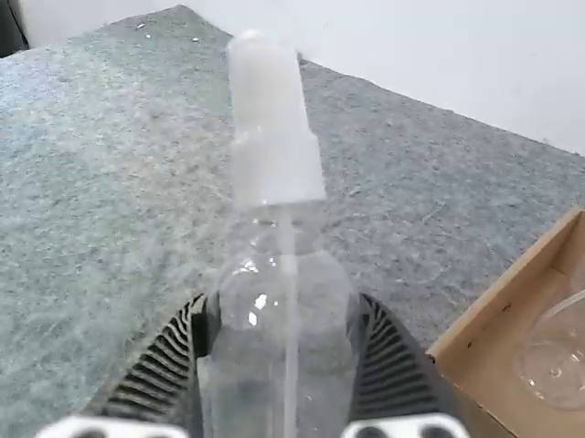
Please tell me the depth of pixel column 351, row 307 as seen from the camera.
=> Around 118 millimeters.
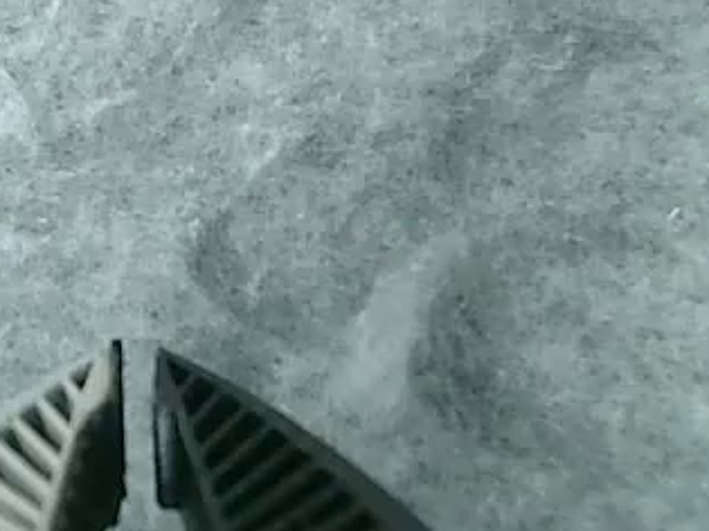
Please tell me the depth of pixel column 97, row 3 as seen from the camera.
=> Around 171 millimeters.
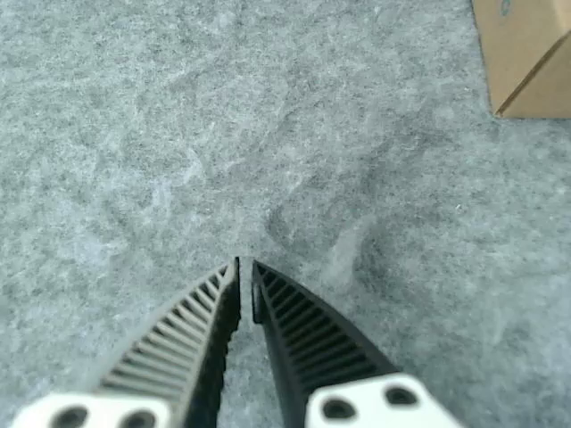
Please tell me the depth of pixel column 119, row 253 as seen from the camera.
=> Around 157 millimeters.
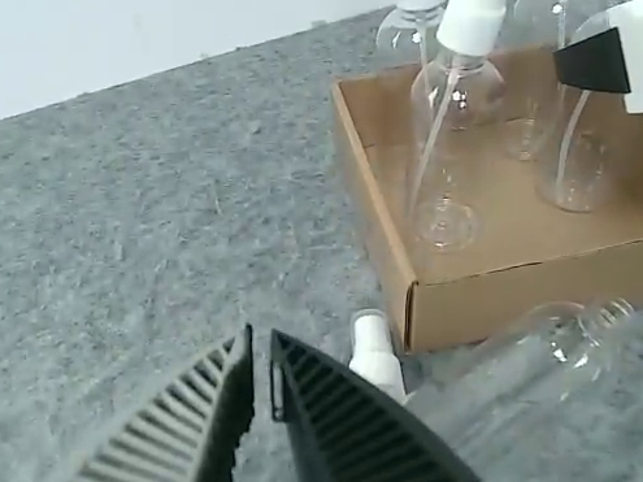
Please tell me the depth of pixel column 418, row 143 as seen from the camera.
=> Around 304 millimeters.
